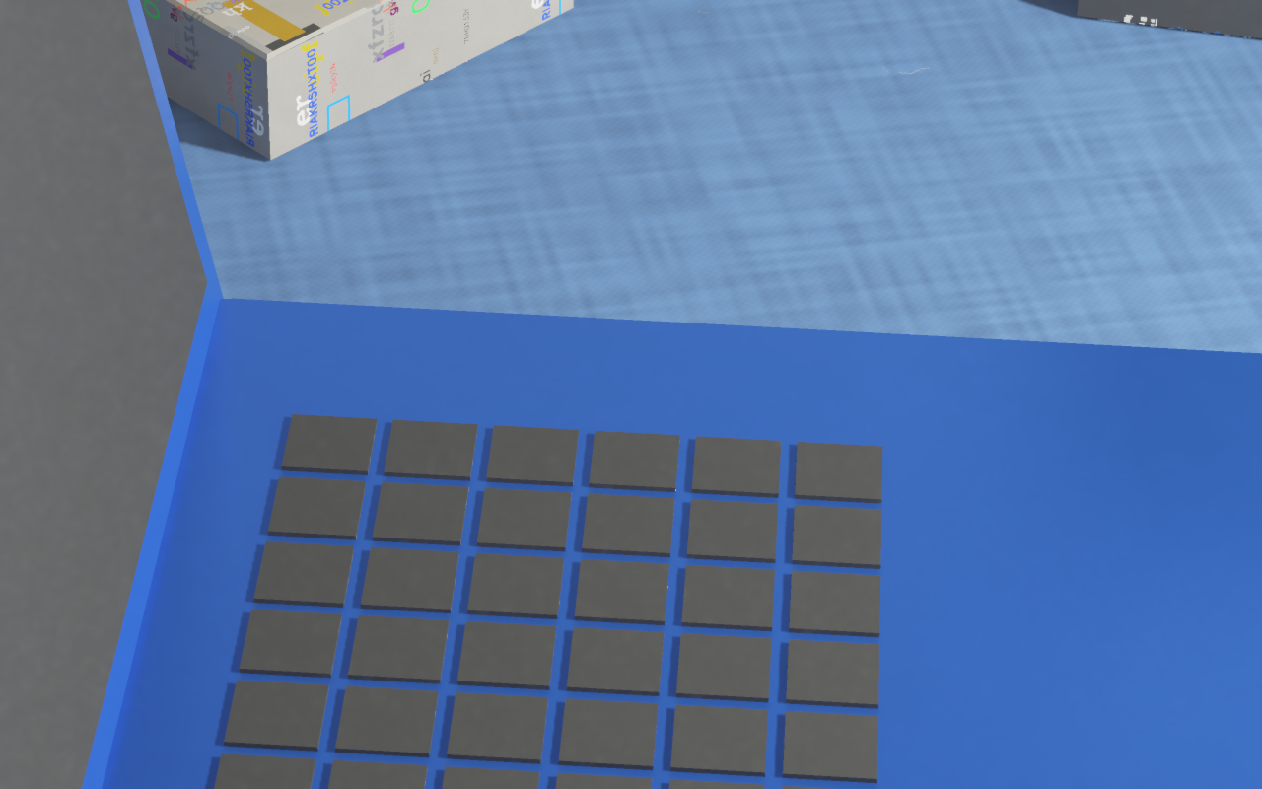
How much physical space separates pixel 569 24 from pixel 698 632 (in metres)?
0.22

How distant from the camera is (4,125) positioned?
655mm

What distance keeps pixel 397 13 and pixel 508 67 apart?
3.4 cm

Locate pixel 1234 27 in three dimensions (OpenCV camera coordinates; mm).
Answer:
(134, -82, 893)

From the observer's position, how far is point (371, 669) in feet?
2.29

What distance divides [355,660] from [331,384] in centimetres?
8.2

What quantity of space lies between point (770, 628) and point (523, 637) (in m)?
0.04

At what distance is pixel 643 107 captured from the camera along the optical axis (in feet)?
2.84

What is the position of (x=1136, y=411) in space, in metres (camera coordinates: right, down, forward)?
(0.096, 0.003, 0.764)

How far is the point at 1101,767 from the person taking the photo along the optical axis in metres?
0.68

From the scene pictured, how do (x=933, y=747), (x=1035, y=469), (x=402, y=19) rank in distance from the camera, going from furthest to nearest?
(x=402, y=19) > (x=1035, y=469) > (x=933, y=747)

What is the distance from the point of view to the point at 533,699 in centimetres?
69.3

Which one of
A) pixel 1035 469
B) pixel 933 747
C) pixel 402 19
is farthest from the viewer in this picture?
pixel 402 19

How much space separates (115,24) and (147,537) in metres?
0.09

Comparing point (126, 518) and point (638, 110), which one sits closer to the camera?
point (126, 518)

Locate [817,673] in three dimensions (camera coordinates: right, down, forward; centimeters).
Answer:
(3.3, 4.9, 70.0)

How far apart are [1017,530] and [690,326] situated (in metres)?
0.09

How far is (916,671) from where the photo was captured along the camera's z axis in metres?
0.70

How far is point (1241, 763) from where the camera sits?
2.249 feet

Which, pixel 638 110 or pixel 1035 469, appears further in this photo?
pixel 638 110

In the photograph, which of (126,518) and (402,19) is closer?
(126,518)

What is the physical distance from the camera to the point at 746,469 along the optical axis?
74.6cm

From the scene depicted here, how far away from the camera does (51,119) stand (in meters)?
0.68
